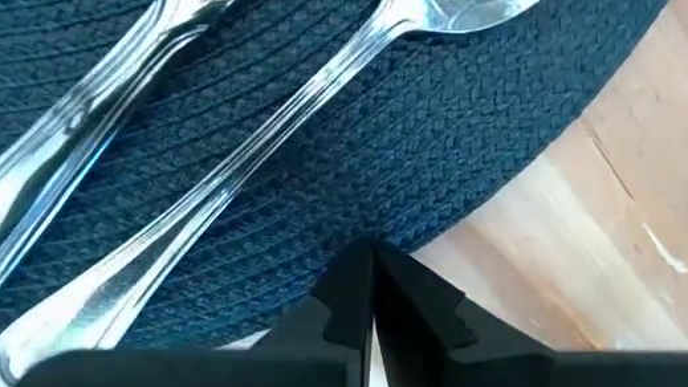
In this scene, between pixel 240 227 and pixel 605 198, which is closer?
pixel 240 227

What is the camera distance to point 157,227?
100mm

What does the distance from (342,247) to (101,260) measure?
2.24 inches

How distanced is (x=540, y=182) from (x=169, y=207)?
9.8cm

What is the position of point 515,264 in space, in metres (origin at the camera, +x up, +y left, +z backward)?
(-0.021, -0.050, -0.127)

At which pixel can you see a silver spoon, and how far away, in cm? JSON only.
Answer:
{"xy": [310, 105], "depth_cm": 10.0}

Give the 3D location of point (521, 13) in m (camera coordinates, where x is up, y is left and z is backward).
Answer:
(0.043, -0.043, -0.104)

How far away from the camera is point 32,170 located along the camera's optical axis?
0.092 meters

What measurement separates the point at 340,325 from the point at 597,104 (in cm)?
9.9

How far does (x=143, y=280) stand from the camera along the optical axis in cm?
10.1

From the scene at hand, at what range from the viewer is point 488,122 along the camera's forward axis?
109mm

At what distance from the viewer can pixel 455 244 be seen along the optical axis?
0.399 ft

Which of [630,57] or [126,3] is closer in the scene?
[126,3]

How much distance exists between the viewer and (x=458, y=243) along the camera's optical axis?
0.399 feet

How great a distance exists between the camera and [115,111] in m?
0.093

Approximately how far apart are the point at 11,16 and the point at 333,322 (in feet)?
0.299

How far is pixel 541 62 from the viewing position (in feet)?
0.354
